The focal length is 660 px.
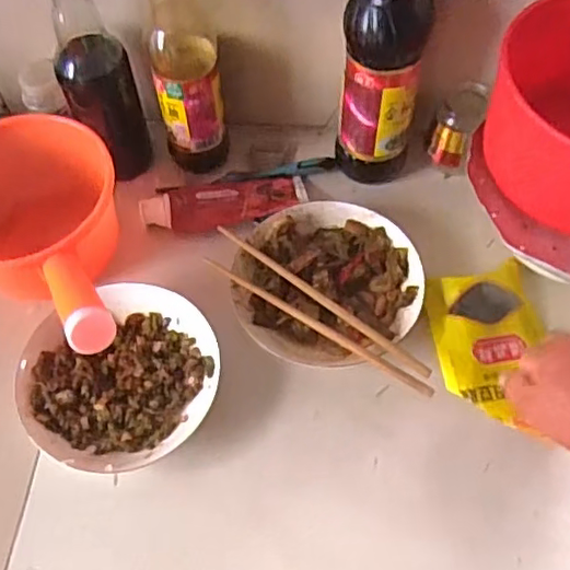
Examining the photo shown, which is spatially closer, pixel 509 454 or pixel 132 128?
pixel 509 454

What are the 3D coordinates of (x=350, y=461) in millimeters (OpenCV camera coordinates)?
(55, 149, 558)

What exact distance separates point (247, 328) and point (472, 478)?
0.227m

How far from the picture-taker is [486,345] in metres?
0.581

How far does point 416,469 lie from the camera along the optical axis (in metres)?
0.546

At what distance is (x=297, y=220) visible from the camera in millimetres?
647

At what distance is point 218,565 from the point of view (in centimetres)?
51.9

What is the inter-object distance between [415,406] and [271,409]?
0.124 metres

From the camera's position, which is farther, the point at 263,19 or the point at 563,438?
the point at 263,19

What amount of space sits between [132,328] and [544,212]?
363 millimetres

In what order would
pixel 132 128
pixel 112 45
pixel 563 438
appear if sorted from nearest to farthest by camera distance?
pixel 563 438
pixel 112 45
pixel 132 128

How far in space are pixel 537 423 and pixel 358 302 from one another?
189 millimetres

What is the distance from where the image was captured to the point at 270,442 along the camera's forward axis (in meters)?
0.571

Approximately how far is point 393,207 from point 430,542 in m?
0.334

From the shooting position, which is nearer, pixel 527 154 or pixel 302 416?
pixel 527 154

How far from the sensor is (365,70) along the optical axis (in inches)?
22.94

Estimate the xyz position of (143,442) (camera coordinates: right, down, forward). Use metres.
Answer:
(-0.118, 0.131, 0.545)

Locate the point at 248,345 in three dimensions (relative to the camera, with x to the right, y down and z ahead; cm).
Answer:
(-3.2, 5.4, 59.2)

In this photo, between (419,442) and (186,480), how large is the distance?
0.198m

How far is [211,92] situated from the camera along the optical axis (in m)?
0.636

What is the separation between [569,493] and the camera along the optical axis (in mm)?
540

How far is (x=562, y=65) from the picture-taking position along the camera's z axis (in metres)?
0.570

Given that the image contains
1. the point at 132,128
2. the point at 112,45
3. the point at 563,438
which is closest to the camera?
the point at 563,438
